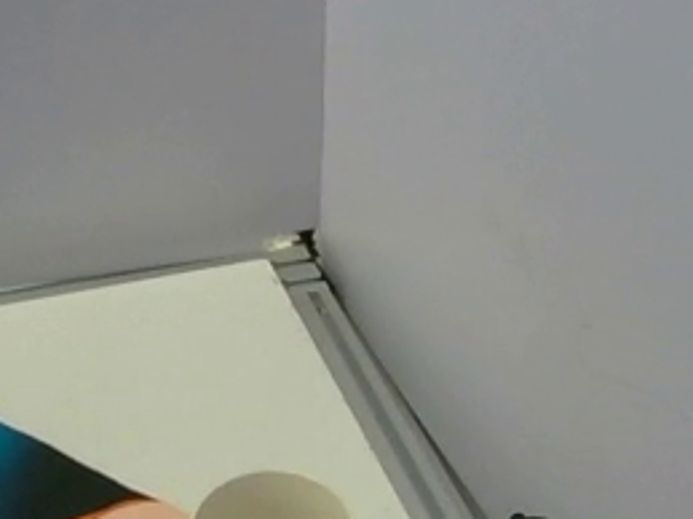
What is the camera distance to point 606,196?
1.684ft

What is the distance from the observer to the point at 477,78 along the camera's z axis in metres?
0.614

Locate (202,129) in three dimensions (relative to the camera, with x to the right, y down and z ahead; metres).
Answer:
(-0.115, -0.101, 0.838)

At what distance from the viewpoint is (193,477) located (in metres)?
0.662

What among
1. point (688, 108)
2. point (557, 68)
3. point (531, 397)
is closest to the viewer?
point (688, 108)

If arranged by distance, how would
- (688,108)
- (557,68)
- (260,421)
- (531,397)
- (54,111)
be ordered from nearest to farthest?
(688,108)
(557,68)
(531,397)
(260,421)
(54,111)

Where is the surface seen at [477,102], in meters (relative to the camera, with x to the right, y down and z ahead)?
(0.070, -0.085, 0.618)

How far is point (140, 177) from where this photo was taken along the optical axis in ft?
2.763

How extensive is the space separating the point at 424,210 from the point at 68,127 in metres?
0.283

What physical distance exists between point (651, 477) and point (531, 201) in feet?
0.505

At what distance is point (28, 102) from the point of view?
30.48 inches

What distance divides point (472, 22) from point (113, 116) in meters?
0.314

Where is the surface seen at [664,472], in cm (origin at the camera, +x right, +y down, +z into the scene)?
(14.3, 9.8, 49.9)

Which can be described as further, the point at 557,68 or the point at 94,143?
the point at 94,143

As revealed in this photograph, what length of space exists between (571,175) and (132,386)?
1.147 feet

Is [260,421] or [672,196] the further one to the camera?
[260,421]

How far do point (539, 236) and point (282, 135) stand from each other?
339 mm

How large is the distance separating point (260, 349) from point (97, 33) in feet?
0.846

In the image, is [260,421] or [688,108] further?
[260,421]

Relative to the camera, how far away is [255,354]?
30.42 inches

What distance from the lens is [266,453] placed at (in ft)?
2.239

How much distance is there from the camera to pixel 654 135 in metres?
0.473

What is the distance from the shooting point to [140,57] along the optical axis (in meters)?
0.788
